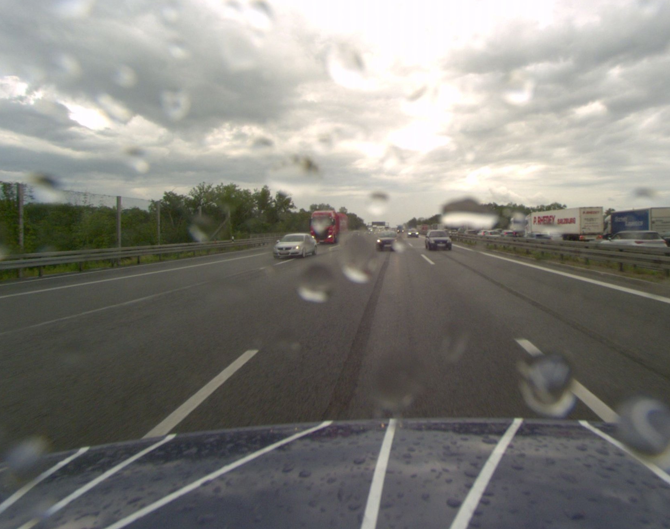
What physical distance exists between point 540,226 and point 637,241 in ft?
99.6

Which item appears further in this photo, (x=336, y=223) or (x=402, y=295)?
(x=336, y=223)

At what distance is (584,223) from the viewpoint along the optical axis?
114 ft

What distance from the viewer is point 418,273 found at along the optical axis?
1323 cm

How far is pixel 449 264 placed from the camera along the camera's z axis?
1558cm

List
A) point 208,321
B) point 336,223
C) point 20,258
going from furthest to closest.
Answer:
point 336,223
point 20,258
point 208,321

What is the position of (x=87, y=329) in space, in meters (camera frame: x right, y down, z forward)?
(-4.37, 1.13, 7.69)

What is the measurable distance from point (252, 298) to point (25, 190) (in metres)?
15.8

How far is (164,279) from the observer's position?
49.6 ft

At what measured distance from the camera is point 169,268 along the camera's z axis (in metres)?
19.9

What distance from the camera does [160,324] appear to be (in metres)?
7.58

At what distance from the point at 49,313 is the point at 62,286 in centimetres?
599

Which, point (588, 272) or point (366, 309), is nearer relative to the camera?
point (366, 309)

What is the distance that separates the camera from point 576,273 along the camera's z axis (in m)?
11.3

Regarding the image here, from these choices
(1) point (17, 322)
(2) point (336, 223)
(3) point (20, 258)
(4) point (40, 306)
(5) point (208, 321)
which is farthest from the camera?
(2) point (336, 223)

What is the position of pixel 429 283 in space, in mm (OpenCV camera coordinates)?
(2840, 566, 10632)

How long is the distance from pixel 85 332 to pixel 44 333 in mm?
701

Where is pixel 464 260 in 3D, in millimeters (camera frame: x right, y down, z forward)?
(6295, -157, 16970)

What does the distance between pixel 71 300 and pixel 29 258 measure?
8.67 meters

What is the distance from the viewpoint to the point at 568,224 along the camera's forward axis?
37.9 metres

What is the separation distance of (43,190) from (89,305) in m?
13.7

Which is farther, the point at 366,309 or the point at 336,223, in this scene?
the point at 336,223

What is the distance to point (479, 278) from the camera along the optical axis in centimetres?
1121
